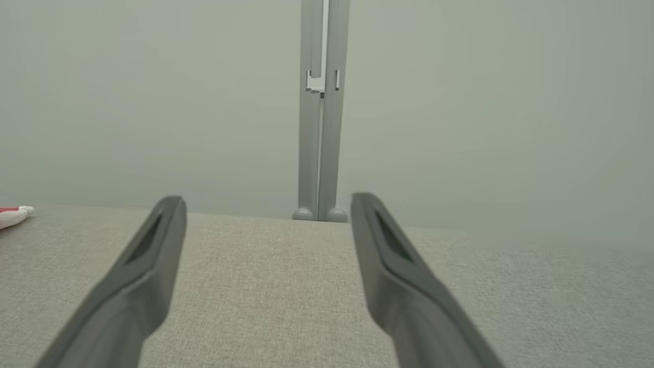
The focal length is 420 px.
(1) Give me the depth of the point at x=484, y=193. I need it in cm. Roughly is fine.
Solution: ~81 cm
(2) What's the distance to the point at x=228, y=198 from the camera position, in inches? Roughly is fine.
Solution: ~32 in
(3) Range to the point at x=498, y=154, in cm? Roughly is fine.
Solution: ~78 cm
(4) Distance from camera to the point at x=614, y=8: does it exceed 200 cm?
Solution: no
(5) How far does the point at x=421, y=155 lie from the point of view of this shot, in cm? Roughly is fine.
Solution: ~79 cm
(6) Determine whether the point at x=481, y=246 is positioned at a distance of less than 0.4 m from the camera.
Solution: no
